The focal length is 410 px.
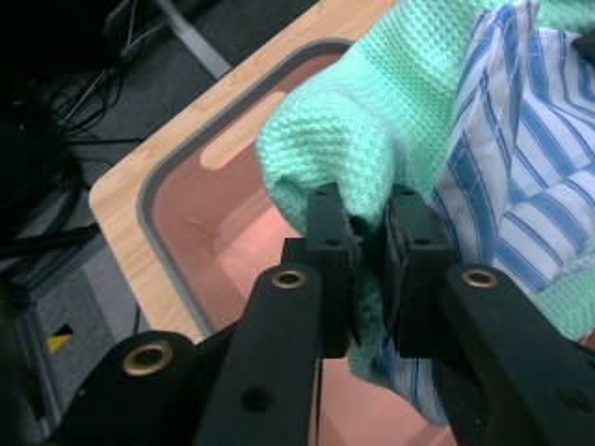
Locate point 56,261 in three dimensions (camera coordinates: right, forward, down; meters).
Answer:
(-0.777, 1.374, 0.124)

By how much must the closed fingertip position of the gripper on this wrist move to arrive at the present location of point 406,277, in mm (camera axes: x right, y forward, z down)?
(2, -31, 9)

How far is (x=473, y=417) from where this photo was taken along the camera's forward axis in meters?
0.065

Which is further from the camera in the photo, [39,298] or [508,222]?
[39,298]

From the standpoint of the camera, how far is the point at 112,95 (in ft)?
5.521

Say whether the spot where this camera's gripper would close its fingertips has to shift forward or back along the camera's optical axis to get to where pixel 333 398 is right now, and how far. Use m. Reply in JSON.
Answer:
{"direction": "forward", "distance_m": 0.158}

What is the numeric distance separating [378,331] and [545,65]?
9.2 cm

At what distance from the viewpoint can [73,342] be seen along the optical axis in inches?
49.92

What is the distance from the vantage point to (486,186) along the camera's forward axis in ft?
0.345

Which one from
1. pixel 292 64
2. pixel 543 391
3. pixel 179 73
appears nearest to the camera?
pixel 543 391

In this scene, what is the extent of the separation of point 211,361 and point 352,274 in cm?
3.4

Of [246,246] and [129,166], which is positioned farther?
[129,166]

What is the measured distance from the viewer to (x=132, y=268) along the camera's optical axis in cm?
38.5

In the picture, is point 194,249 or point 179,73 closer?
point 194,249

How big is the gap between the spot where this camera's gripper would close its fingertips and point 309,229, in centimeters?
2.7

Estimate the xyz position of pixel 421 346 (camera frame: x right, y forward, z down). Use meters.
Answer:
(0.026, 0.084, 0.026)

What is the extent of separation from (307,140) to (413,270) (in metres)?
0.045

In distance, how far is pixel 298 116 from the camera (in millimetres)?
104

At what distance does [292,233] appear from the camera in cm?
33.2

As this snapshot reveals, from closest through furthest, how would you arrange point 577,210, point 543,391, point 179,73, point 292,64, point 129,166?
1. point 543,391
2. point 577,210
3. point 292,64
4. point 129,166
5. point 179,73

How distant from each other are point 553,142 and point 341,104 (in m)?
0.070

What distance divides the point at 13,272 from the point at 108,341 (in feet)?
1.351

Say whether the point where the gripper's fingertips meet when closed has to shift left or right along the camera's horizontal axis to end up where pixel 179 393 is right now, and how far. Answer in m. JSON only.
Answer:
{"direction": "left", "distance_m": 0.036}

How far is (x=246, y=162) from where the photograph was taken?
0.334 m

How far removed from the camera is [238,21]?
5.295 feet

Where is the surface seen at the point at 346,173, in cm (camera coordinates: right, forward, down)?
(1.3, 10.2, -1.3)

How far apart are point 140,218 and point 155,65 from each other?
1606 millimetres
